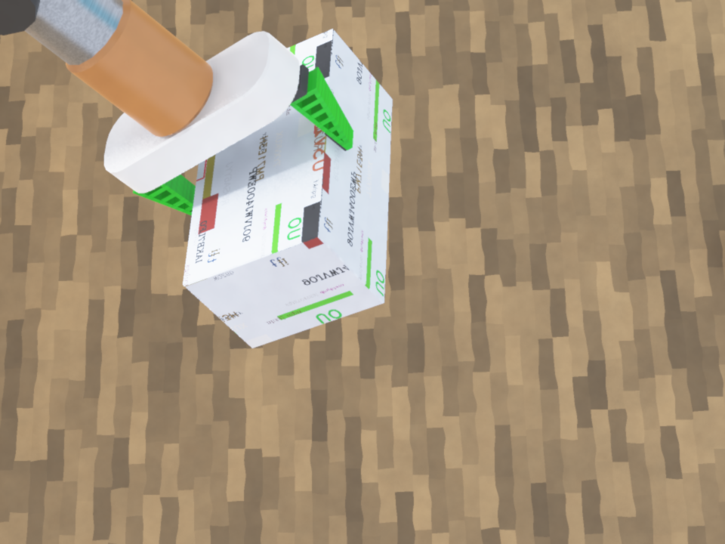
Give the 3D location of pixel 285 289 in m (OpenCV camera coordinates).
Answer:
(-0.042, 0.009, 0.979)

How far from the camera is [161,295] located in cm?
229.1

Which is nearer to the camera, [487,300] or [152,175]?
[152,175]

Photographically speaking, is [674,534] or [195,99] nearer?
[195,99]

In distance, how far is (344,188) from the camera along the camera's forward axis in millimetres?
987

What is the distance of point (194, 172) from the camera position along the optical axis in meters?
2.371

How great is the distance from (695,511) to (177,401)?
652 mm

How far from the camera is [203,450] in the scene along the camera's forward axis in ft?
7.199

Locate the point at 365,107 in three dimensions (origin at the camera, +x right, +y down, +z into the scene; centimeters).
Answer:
(0.2, -9.7, 104.6)

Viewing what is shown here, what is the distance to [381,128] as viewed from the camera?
1.056 meters

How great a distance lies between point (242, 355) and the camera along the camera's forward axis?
2.249m

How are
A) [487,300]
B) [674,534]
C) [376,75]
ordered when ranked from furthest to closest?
[376,75] > [487,300] > [674,534]

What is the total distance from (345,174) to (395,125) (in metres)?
1.406

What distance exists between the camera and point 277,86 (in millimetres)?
944

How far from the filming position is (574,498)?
2.149 metres

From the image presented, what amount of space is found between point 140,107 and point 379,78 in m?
1.494

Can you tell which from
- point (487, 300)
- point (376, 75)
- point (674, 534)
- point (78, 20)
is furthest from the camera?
point (376, 75)

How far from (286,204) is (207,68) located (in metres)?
0.086

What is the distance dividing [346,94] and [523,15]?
147.6 cm

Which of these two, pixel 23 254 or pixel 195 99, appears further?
pixel 23 254

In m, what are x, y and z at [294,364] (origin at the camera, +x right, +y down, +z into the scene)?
(-0.085, 0.117, 2.241)

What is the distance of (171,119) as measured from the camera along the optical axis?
0.955 meters

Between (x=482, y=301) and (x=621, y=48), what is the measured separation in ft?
1.412
